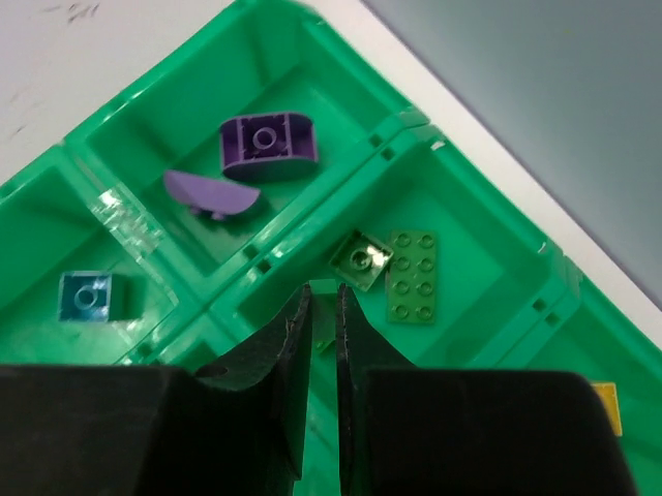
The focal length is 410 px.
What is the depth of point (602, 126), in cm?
23.0
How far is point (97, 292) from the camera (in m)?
0.255
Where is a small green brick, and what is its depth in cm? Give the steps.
Location: (412, 274)
Edges: (411, 322), (412, 230)
Size in the image = √((412 - 411)² + (322 - 230)²) = 92 px
True size ≈ 6.2 cm
Distance = focal length × true size / size in the image = 410 × 6.2 / 92 = 27.6 cm
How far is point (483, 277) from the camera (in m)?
0.285
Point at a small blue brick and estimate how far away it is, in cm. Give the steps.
Location: (90, 295)
Edges: (90, 322), (92, 272)
Size in the image = √((92 - 90)² + (322 - 272)²) = 50 px
True size ≈ 3.1 cm
Distance = focal length × true size / size in the image = 410 × 3.1 / 50 = 25.4 cm
